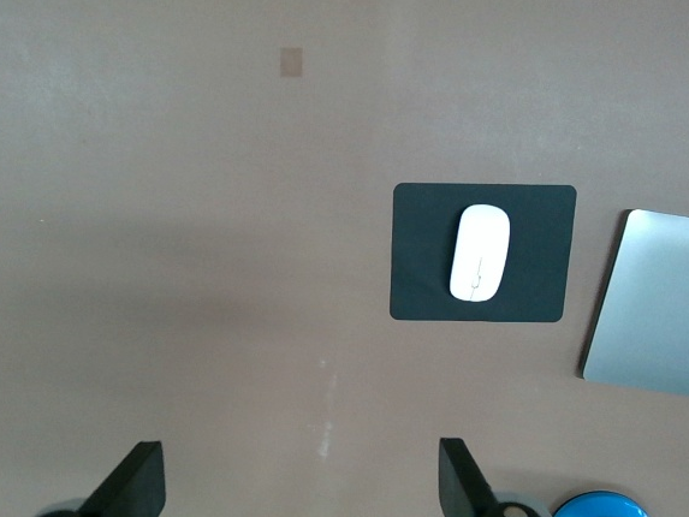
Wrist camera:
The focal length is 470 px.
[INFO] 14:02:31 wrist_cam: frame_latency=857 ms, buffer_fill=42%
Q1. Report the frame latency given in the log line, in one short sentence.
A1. The frame latency is 857 ms.

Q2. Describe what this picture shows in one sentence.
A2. A white computer mouse rests on a dark mouse pad on a plain beige-grey surface, with a silver, flat object partly in view at the right, a blue rounded object at the bottom edge, and two dark gripper fingers in the foreground.

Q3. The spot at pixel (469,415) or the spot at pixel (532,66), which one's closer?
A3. spot at pixel (532,66)

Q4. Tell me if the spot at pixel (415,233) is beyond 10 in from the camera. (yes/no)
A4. Yes.

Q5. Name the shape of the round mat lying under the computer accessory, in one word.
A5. Rectangular

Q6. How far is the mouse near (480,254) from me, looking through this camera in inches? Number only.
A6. 21.3

